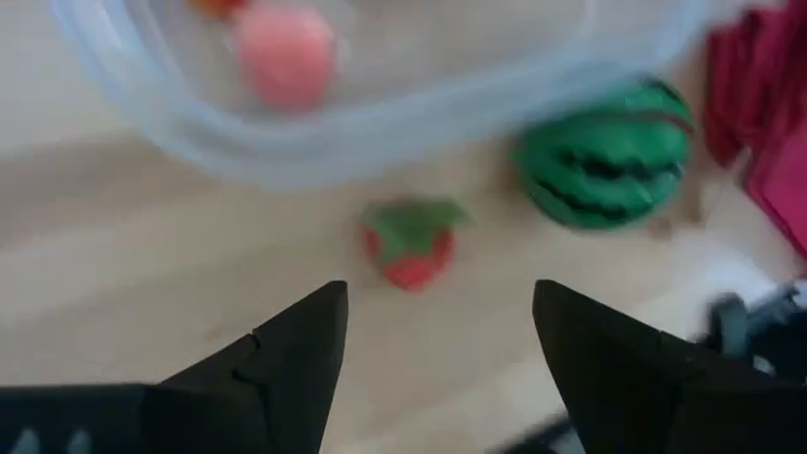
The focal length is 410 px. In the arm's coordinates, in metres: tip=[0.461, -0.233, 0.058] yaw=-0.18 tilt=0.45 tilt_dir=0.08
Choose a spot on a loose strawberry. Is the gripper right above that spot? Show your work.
Loose strawberry: pixel (410, 244)
Where the gripper would land: (397, 268)
Gap right in the image ≈ 0.004 m
Gap up in the image ≈ 0.008 m
Image right, in the arm's axes = (cos(yaw), sin(yaw)) = (cos(-0.18), sin(-0.18)) = (0.984, -0.179)
Image up, in the arm's axes = (-sin(yaw), cos(yaw)) = (0.179, 0.984)
Move = gap right · image right + gap up · image up = 0.004 · (0.984, -0.179) + 0.008 · (0.179, 0.984) = (0.005, 0.007) m
Goal = tip + move = (0.461, -0.233) + (0.005, 0.007) = (0.466, -0.226) m
Length of the move = √(0.005² + 0.007²) = 0.009 m
Lined up (within 0.02 m)? 0.009 < 0.02, so yes
